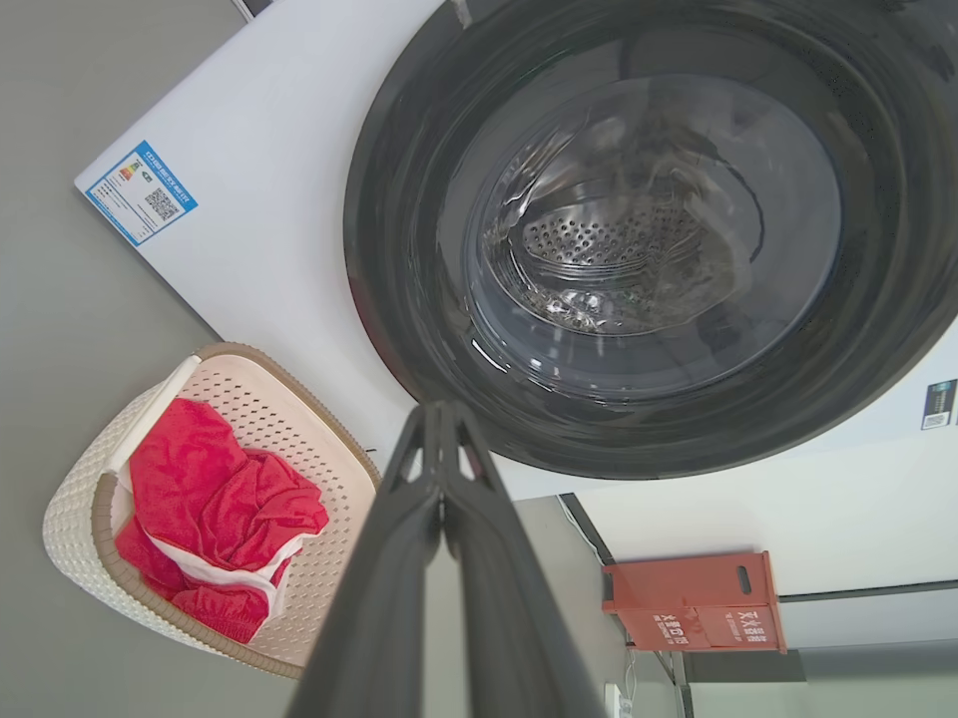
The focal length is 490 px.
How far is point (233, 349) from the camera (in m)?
0.46
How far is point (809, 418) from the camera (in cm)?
44.3
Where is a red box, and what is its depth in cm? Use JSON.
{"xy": [692, 599], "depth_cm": 161.1}
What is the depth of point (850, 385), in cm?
41.2
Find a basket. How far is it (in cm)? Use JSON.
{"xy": [79, 538], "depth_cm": 35.6}
